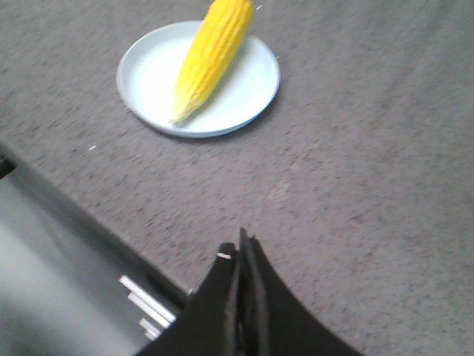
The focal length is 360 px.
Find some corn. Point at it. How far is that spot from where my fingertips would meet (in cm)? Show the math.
Where the fingertips would meet: at (243, 269), depth ≈ 11.7 cm
Corn: at (226, 24), depth ≈ 42.3 cm
Ahead = object depth - fingertip depth = 42.3 - 11.7 = 30.6 cm
Right of the fingertips ≈ -1.3 cm
Down from the fingertips ≈ -19.9 cm
Straight-line distance = √(ahead² + right² + down²) = √(30.6² + (-1.3)² + (-19.9)²) = 36.5 cm
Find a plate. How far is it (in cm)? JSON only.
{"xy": [149, 67], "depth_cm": 45.2}
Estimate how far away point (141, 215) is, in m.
0.34
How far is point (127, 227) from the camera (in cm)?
33.2
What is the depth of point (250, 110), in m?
0.42
